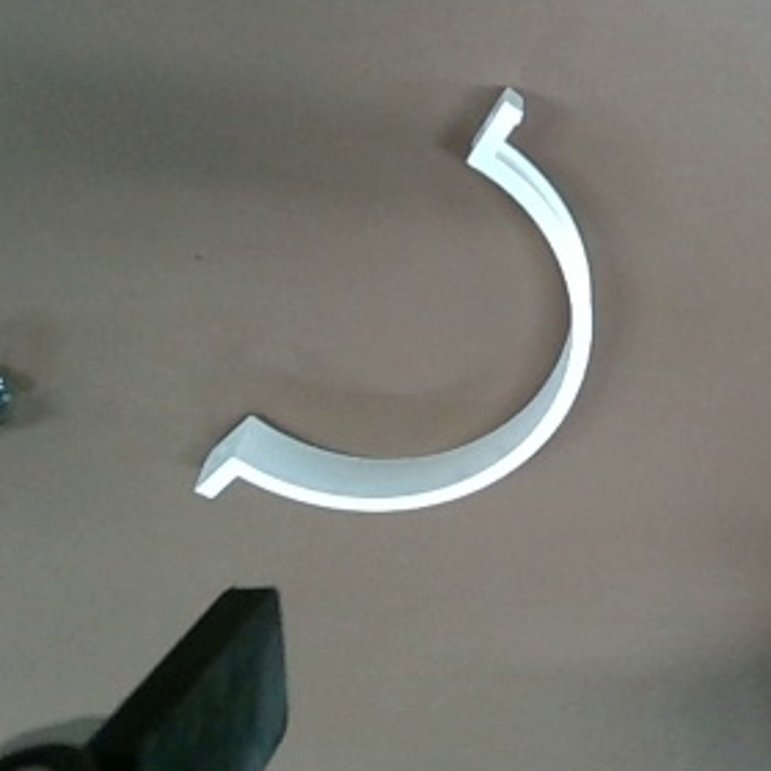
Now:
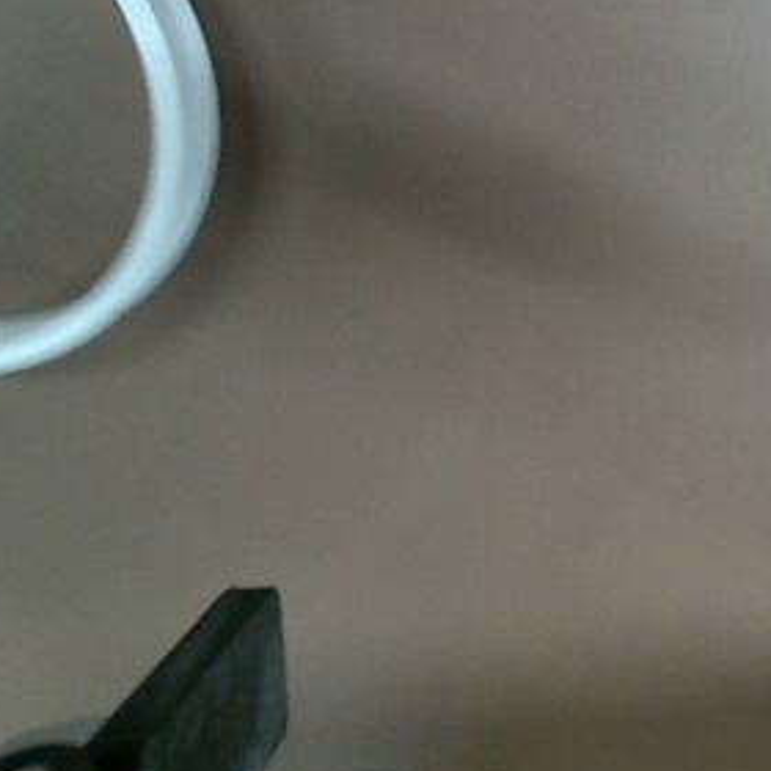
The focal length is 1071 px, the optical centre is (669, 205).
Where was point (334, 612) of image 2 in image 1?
[737, 589]
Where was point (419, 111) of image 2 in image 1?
[736, 214]
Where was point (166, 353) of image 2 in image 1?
[578, 440]
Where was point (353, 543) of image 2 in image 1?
[742, 536]
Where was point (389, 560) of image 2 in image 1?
out of view
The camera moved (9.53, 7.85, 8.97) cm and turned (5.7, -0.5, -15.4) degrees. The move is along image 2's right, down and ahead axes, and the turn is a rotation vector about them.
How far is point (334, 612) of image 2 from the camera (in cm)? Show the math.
Match in image 1: (737, 589)
Lens distortion: small
Without the rotation = (737, 589) rotated by (-5.7, 0.5, 15.4) degrees = (626, 719)
Parallax in x = 626 - 334 = 292 px
Pixels from centre = 626 - 669 = -43 px
Depth = (focal length * move right - pixels from centre * move ahead) / parallax = (1071 * 9.53 - (-43) * 8.97) / 292 = (10206.63 - (-385.71)) / 292 = 10592.34 / 292 = 36.3 cm
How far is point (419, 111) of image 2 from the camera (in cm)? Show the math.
Match in image 1: (736, 214)
Lens distortion: small
Without the rotation = (736, 214) rotated by (-5.7, 0.5, 15.4) degrees = (727, 339)
Parallax in x = 727 - 419 = 308 px
Pixels from centre = 727 - 669 = 58 px
Depth = (focal length * move right - pixels from centre * move ahead) / parallax = (1071 * 9.53 - 58 * 8.97) / 308 = (10206.63 - 520.26) / 308 = 9686.37 / 308 = 31.4 cm
